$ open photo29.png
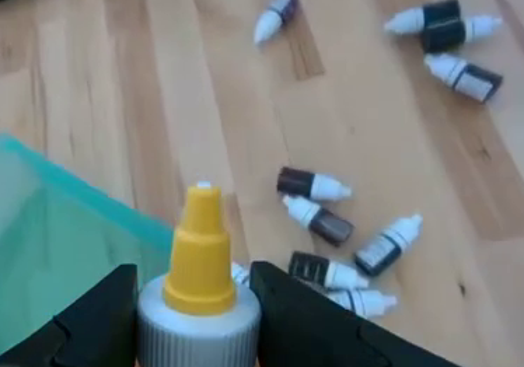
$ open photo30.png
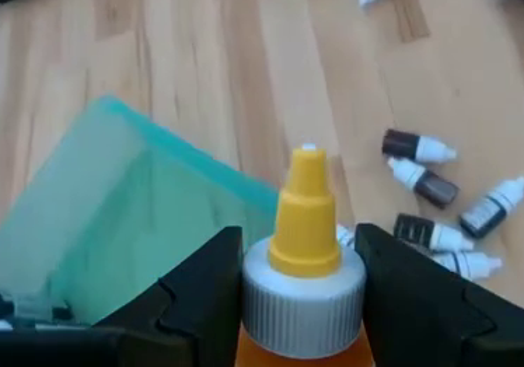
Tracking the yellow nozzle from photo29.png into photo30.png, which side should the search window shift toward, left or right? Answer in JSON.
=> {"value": "right"}
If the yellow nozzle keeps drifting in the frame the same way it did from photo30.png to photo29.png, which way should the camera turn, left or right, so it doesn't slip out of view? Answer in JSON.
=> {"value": "left"}
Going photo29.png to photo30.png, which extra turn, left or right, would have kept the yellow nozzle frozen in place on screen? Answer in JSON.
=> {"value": "right"}
